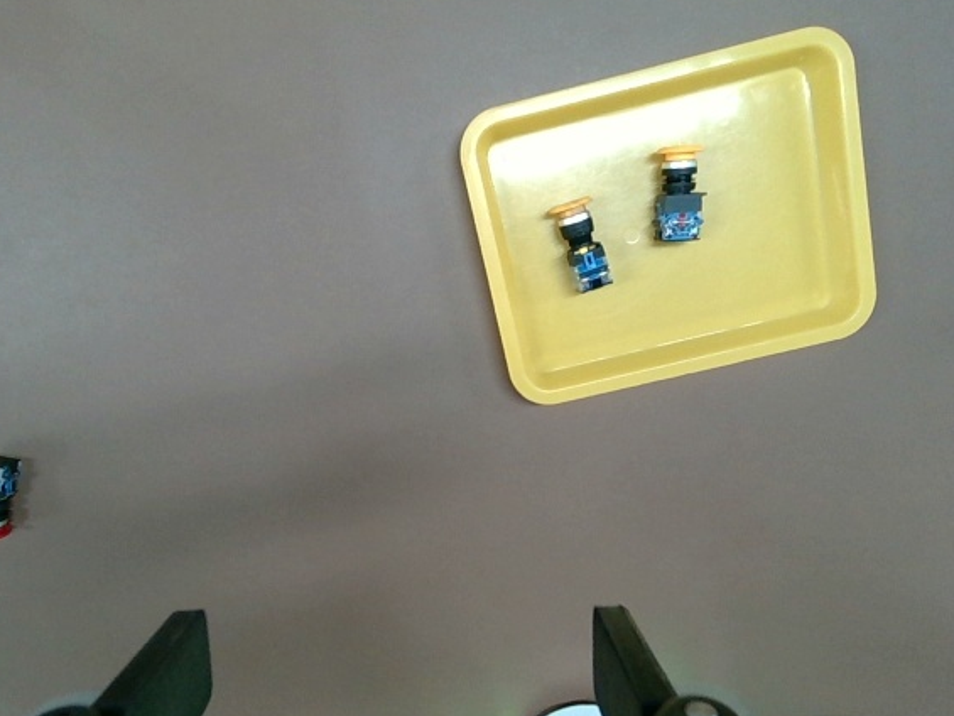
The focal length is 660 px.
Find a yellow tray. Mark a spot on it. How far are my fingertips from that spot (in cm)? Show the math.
Where the fingertips would meet: at (401, 620), depth ≈ 16.4 cm
Yellow tray: at (775, 277), depth ≈ 59.9 cm
Ahead = object depth - fingertip depth = 59.9 - 16.4 = 43.5 cm
Right of the fingertips ≈ 31.6 cm
Down from the fingertips ≈ -15.6 cm
Total distance = √(ahead² + right² + down²) = √(43.5² + 31.6² + (-15.6)²) = 56.0 cm
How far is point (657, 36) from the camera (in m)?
0.554
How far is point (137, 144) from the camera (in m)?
0.582
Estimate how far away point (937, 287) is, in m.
0.597
